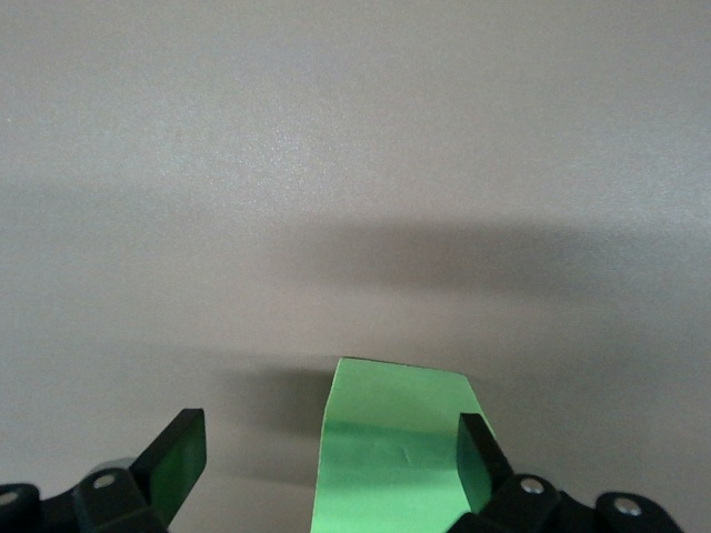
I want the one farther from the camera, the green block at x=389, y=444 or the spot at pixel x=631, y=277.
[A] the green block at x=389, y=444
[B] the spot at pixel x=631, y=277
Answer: B
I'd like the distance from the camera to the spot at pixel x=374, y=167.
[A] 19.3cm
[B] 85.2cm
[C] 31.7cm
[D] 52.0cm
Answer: A
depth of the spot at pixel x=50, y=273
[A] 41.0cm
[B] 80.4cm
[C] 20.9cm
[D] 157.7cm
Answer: C
